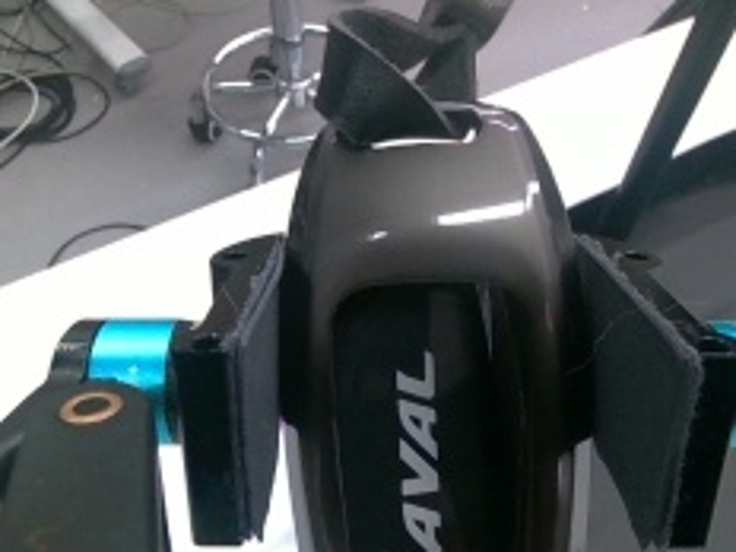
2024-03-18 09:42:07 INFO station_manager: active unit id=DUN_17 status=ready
Prompt: hey which is further back, the surface at 242,109 or the surface at 547,233
Response: Checking the surface at 242,109 against the surface at 547,233, the farther from the camera turns out to be the surface at 242,109.

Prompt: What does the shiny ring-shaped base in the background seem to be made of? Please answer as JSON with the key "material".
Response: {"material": "metal"}

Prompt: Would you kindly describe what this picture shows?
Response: A gripper with dark padded jaws is positioned around a glossy dark object with a strap on its end, above a white surface with a wheeled stool and cables on the floor behind.

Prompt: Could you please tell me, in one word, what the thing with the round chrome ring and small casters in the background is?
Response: Stool

Prompt: Seen from the camera, which is farther off, the surface at 249,74 or the surface at 214,360?
Response: Between the surface at 249,74 and the surface at 214,360, the one lying at greater depth is the surface at 249,74.

Prompt: Tell me the distance from the viewpoint to the spot near 426,268. (Unit: cm)
Response: The spot near 426,268 lies at roughly 9.3 cm from the camera.

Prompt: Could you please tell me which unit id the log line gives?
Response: The unit id is DUN_17.

